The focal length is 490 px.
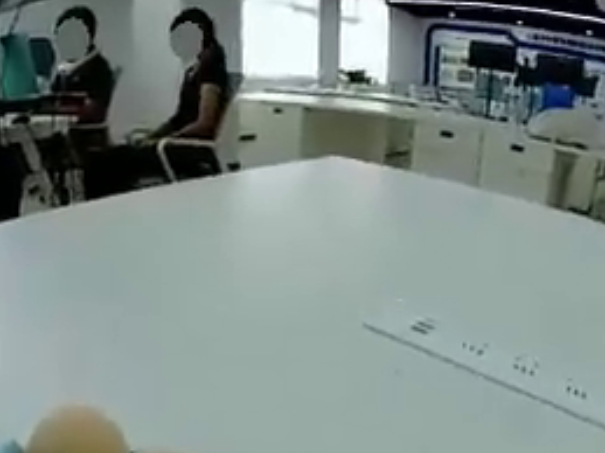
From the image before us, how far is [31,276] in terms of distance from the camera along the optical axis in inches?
15.64

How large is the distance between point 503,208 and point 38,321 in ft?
2.34

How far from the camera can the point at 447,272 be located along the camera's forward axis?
481mm

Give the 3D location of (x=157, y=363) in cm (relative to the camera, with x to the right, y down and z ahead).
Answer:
(-9.0, 8.6, 29.1)

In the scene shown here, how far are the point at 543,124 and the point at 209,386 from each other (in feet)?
8.34

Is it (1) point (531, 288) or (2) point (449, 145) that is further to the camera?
(2) point (449, 145)

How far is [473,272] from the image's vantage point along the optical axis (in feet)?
1.60

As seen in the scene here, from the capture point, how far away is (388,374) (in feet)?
0.98

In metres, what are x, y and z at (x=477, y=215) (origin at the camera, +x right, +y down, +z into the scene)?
(0.266, -0.020, 0.715)

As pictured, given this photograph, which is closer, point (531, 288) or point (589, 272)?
point (531, 288)

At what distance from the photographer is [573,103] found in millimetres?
2915

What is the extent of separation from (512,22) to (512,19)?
0.03 metres

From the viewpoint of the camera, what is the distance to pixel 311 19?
6.25 meters

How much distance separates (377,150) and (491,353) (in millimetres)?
3680

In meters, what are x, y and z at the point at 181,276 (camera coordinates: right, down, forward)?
(-0.107, 0.044, 0.424)

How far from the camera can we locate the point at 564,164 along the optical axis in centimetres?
245.2

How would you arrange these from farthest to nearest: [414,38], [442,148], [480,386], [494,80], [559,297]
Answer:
[414,38], [494,80], [442,148], [559,297], [480,386]

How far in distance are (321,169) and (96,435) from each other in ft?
2.76

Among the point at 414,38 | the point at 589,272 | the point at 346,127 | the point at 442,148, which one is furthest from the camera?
the point at 414,38

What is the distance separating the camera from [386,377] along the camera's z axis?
29.8 centimetres

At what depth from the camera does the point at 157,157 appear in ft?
7.07

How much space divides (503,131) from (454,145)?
0.953 ft

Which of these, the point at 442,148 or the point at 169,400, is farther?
the point at 442,148
